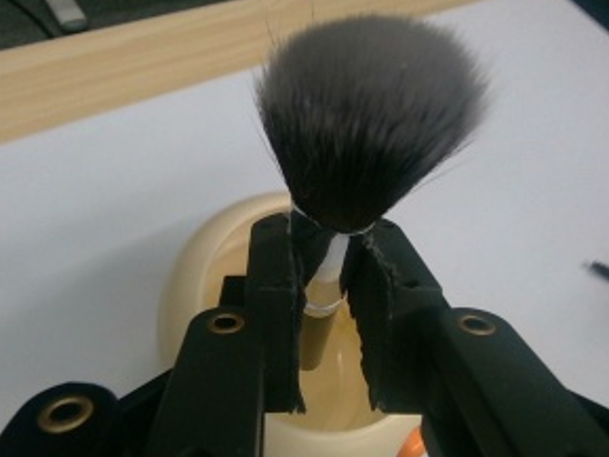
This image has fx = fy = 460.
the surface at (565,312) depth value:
30.8 cm
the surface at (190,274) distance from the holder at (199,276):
0.3 cm
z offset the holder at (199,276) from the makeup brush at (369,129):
8.2 cm
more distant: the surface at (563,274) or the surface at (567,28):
the surface at (567,28)
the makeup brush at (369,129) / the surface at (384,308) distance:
3.2 cm
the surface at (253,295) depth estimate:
7.8 cm
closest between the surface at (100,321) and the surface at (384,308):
the surface at (384,308)
